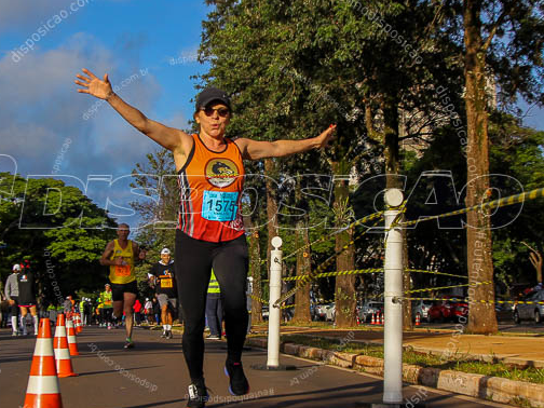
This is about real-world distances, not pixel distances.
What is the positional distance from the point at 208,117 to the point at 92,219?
68.4m

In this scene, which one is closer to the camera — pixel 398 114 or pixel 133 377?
pixel 133 377

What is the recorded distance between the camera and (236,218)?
637 centimetres

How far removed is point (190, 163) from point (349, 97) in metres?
14.8

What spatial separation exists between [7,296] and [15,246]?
148ft

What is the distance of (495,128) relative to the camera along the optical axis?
81.2 feet

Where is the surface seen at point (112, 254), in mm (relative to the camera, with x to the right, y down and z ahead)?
(-2548, 803, 13676)

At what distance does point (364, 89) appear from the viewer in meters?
20.1

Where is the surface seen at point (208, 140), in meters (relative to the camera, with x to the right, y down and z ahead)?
(-0.47, -0.46, 6.34)

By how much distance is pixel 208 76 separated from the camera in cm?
3237

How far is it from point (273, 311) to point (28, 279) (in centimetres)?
1172

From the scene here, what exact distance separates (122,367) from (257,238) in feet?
89.7

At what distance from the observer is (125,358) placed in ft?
39.0

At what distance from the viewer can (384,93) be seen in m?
20.4

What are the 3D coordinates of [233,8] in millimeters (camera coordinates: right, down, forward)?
(-1300, -6584, 29205)

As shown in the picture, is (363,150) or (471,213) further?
(363,150)

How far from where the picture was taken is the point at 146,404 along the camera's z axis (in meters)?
6.69

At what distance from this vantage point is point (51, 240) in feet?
243

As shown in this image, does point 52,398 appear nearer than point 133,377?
Yes

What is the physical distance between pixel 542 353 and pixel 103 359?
18.8ft

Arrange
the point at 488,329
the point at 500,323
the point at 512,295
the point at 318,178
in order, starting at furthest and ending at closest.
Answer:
the point at 512,295 > the point at 500,323 > the point at 318,178 > the point at 488,329

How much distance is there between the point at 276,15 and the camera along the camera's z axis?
1917 centimetres

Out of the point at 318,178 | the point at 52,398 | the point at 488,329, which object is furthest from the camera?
the point at 318,178
